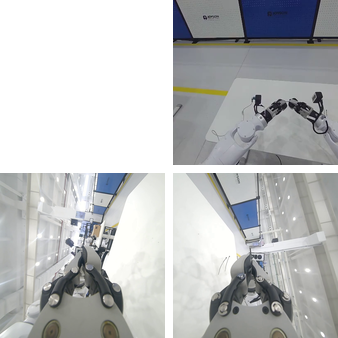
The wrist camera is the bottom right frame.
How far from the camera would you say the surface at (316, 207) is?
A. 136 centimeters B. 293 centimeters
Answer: B
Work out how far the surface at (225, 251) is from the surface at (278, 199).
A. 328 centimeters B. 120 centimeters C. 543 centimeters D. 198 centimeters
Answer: C
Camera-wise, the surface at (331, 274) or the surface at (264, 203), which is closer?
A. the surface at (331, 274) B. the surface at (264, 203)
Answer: A
